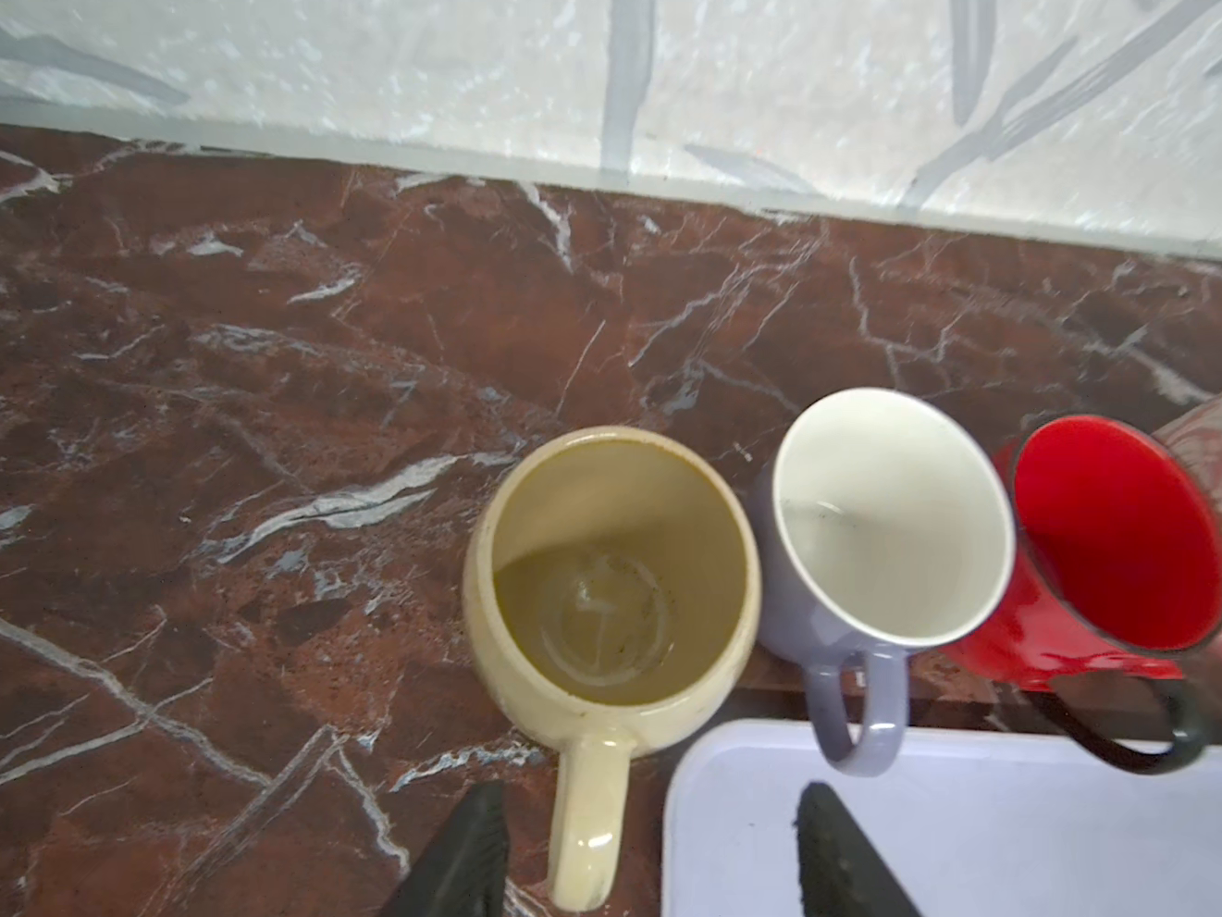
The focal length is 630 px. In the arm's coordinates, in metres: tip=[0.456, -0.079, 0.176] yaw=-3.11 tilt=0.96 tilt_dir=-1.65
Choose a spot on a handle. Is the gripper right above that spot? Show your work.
Handle: at (593, 759)
Where the gripper would land: (606, 822)
Gap right in the image ≈ -0.005 m
Gap up in the image ≈ 0.015 m
Image right, in the arm's axes = (cos(yaw), sin(yaw)) = (cos(-3.11), sin(-3.11)) = (-1.000, -0.032)
Image up, in the arm's axes = (-sin(yaw), cos(yaw)) = (0.032, -1.000)
Move = gap right × image right + gap up × image up = -0.005 × (-1.000, -0.032) + 0.015 × (0.032, -1.000) = (0.005, -0.015) m
Goal = tip + move = (0.456, -0.079) + (0.005, -0.015) = (0.461, -0.094) m
Distance to move = √(0.005² + (-0.015)²) = 0.016 m
Lined up (within 0.02 m)? 0.016 < 0.02, so yes
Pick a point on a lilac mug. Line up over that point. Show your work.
Lilac mug: at (877, 504)
Where the gripper would land: (606, 822)
Gap right in the image ≈ 0.109 m
Gap up in the image ≈ 0.106 m
Image right, in the arm's axes = (cos(yaw), sin(yaw)) = (cos(-3.11), sin(-3.11)) = (-1.000, -0.032)
Image up, in the arm's axes = (-sin(yaw), cos(yaw)) = (0.032, -1.000)
Move = gap right × image right + gap up × image up = 0.109 × (-1.000, -0.032) + 0.106 × (0.032, -1.000) = (-0.106, -0.109) m
Goal = tip + move = (0.456, -0.079) + (-0.106, -0.109) = (0.350, -0.188) m
Distance to move = √((-0.106)² + (-0.109)²) = 0.152 m
Lined up to begin with (within 0.02 m)? 0.152 ≥ 0.02, so no
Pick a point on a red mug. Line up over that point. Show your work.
Red mug: at (1117, 597)
Where the gripper would land: (606, 822)
Gap right in the image ≈ 0.208 m
Gap up in the image ≈ 0.073 m
Image right, in the arm's axes = (cos(yaw), sin(yaw)) = (cos(-3.11), sin(-3.11)) = (-1.000, -0.032)
Image up, in the arm's axes = (-sin(yaw), cos(yaw)) = (0.032, -1.000)
Move = gap right × image right + gap up × image up = 0.208 × (-1.000, -0.032) + 0.073 × (0.032, -1.000) = (-0.206, -0.080) m
Goal = tip + move = (0.456, -0.079) + (-0.206, -0.080) = (0.250, -0.159) m
Distance to move = √((-0.206)² + (-0.080)²) = 0.221 m
Lined up to begin with (within 0.02 m)? 0.221 ≥ 0.02, so no
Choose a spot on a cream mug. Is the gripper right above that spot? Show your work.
Cream mug: at (611, 586)
Where the gripper would land: (606, 822)
Gap right in the image ≈ 0.006 m
Gap up in the image ≈ 0.084 m
Image right, in the arm's axes = (cos(yaw), sin(yaw)) = (cos(-3.11), sin(-3.11)) = (-1.000, -0.032)
Image up, in the arm's axes = (-sin(yaw), cos(yaw)) = (0.032, -1.000)
Move = gap right × image right + gap up × image up = 0.006 × (-1.000, -0.032) + 0.084 × (0.032, -1.000) = (-0.003, -0.084) m
Goal = tip + move = (0.456, -0.079) + (-0.003, -0.084) = (0.453, -0.163) m
Distance to move = √((-0.003)² + (-0.084)²) = 0.084 m
Lined up (within 0.02 m)? 0.084 ≥ 0.02, so no
